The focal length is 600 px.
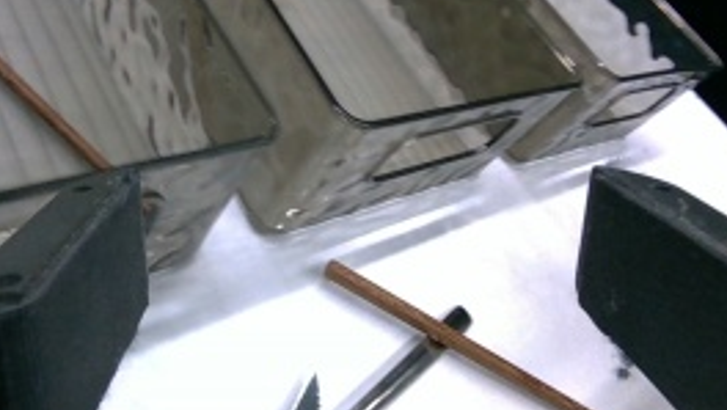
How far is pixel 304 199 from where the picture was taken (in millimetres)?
224

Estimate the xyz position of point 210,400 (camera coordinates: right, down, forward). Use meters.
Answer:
(-0.050, 0.064, 0.197)

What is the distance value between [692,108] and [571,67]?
0.987 feet

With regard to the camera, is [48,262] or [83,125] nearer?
[48,262]

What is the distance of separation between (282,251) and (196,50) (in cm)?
8.9

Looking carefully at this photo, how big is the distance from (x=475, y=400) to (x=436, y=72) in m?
0.188

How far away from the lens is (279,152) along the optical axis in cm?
21.5

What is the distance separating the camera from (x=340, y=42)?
33.8 centimetres

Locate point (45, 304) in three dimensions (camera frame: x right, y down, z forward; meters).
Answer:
(-0.035, 0.011, 0.064)

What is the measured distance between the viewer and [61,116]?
0.220 meters

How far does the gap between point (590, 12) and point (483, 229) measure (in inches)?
9.24

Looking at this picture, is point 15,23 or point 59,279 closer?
point 59,279

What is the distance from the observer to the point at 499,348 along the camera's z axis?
27.4 cm

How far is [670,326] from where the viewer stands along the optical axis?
8.4 cm

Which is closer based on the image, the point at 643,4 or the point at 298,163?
the point at 298,163

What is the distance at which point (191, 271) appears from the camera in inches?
8.59

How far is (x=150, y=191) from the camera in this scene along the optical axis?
15.3 centimetres
